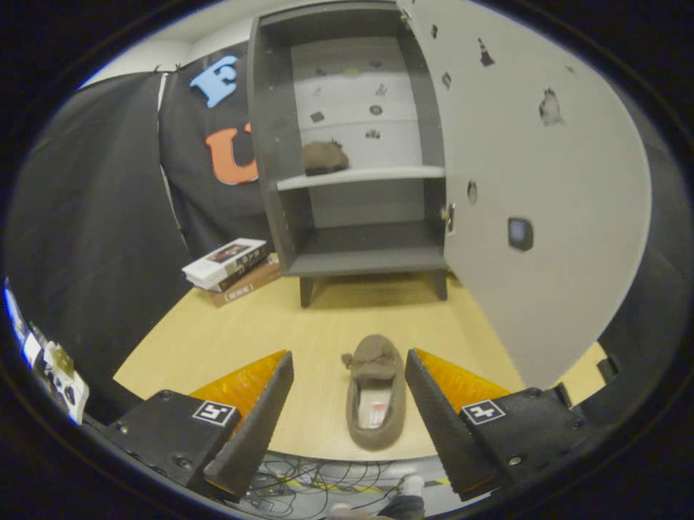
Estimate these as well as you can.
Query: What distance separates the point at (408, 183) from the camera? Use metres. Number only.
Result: 0.631
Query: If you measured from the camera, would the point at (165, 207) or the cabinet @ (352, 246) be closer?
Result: cabinet @ (352, 246)
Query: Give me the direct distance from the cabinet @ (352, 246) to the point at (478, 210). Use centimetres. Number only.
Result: 34.0
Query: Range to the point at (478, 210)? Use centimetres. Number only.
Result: 28.0
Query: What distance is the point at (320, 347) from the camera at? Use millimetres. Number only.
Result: 418
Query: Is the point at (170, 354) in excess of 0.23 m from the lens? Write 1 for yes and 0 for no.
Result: 1
